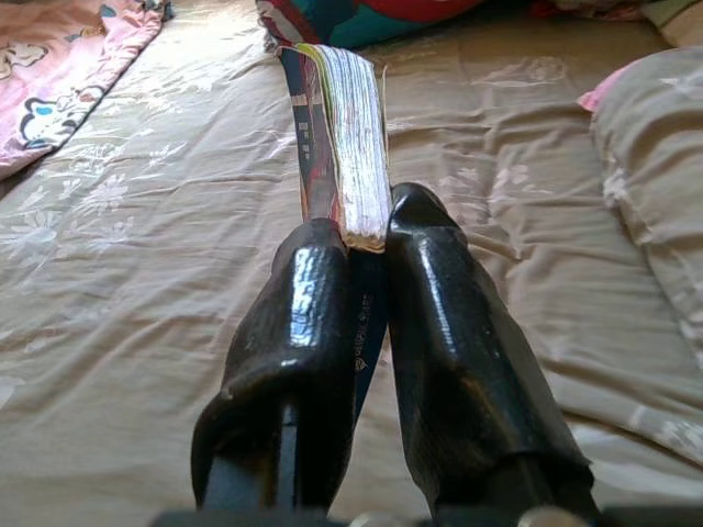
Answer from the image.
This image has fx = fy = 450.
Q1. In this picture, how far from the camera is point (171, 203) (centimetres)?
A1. 58.9

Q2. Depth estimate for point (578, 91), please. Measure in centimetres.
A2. 60.3

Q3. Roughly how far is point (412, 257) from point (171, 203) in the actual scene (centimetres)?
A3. 57.9

